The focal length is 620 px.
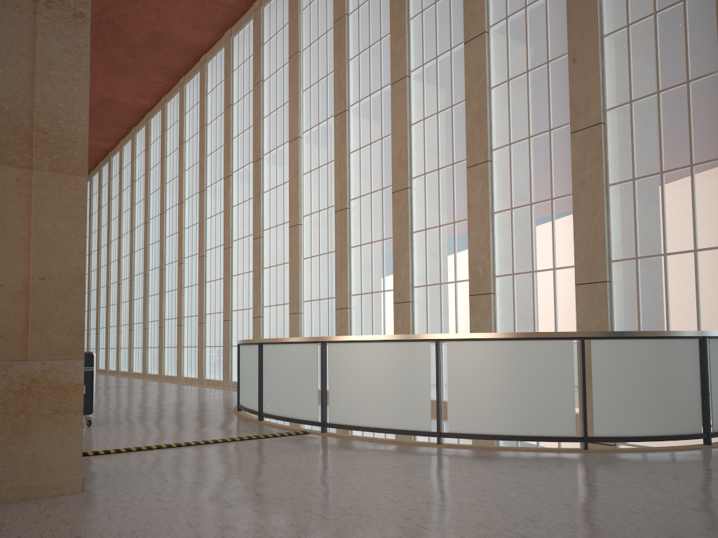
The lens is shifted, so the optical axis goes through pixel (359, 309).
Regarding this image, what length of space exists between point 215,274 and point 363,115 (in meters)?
13.5

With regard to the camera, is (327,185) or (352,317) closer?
(352,317)

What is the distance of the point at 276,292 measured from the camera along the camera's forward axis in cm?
2600

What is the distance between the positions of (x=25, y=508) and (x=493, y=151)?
542 inches

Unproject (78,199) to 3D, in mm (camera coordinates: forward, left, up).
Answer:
(6963, 3143, 1232)

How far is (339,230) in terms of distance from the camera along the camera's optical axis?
22030 millimetres

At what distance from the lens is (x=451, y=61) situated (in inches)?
698

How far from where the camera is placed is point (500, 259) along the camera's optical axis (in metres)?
16.1

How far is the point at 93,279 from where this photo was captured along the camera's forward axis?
53447 mm

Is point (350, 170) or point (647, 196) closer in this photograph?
point (647, 196)

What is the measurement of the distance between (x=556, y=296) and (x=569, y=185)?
259 centimetres

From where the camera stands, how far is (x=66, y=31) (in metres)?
6.99

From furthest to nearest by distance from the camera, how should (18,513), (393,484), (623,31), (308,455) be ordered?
(623,31) > (308,455) > (393,484) > (18,513)

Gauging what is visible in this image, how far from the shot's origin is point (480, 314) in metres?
16.4

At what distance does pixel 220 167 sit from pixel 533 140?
19.9 metres

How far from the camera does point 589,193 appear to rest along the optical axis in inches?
544

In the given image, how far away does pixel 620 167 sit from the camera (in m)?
13.4

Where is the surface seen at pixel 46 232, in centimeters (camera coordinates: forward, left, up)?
(675, 340, 84)

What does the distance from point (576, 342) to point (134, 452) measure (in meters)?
9.71

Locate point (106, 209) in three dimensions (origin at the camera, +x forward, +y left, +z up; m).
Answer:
(50.30, 20.44, 8.16)

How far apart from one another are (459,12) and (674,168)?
8383mm

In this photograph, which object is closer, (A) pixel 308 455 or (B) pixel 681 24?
(A) pixel 308 455

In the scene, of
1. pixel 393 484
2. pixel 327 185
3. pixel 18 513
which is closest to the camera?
pixel 18 513
